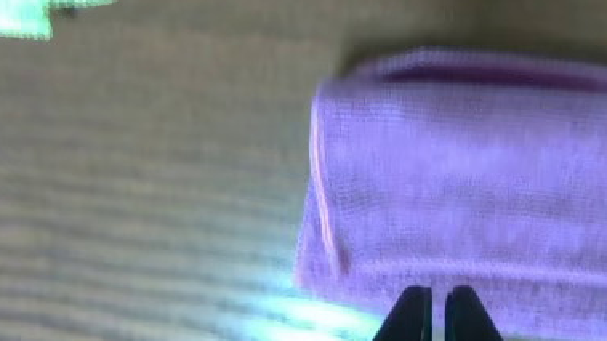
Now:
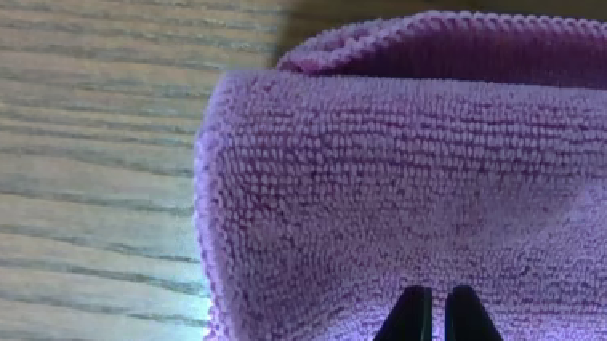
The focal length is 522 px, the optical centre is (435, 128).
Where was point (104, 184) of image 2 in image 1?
[241, 154]
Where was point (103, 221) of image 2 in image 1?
[238, 175]
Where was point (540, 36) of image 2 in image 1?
[476, 63]
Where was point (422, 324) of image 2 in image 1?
on the gripper
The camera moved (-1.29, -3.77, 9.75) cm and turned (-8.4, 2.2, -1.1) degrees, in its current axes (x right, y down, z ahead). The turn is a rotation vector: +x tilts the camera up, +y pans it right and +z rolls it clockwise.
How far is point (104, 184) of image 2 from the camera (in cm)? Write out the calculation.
In image 1: (241, 154)
Lens distortion: small
Without the rotation = (241, 154) rotated by (8.4, -2.2, 1.1) degrees = (217, 73)
Shift in x = 217 - 104 = 113 px
Pixels from centre = 217 - 435 = -218 px
Depth = (focal length * move right - pixels from centre * move ahead) / shift = (522 * (-1.29) - (-218) * 9.75) / 113 = (-673.38 - (-2125.5)) / 113 = 1452.12 / 113 = 12.9 cm
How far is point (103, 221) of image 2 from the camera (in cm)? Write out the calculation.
In image 1: (238, 175)
Lens distortion: small
Without the rotation = (238, 175) rotated by (8.4, -2.2, 1.1) degrees = (215, 94)
Shift in y = 94 - 221 = -127 px
Pixels from centre = 94 - 128 = -34 px
Depth = (focal length * move down - pixels from centre * move ahead) / shift = (522 * (-3.77) - (-34) * 9.75) / (-127) = (-1967.94 - (-331.5)) / (-127) = -1636.44 / (-127) = 12.9 cm
